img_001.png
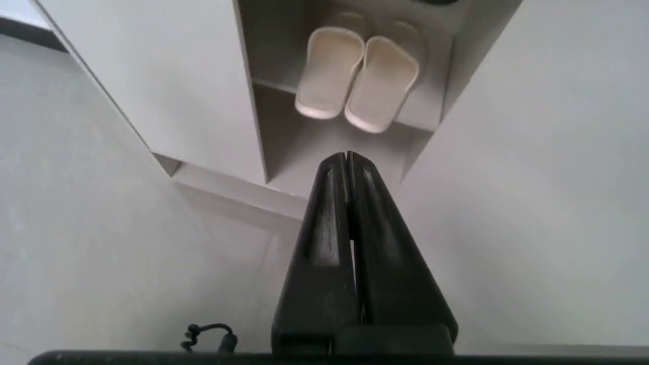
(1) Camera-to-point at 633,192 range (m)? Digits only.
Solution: 0.308
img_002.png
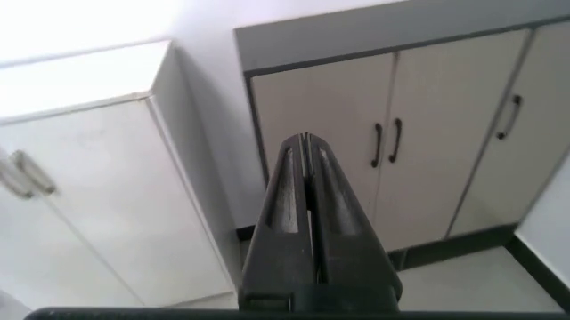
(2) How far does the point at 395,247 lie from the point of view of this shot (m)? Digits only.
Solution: 1.184
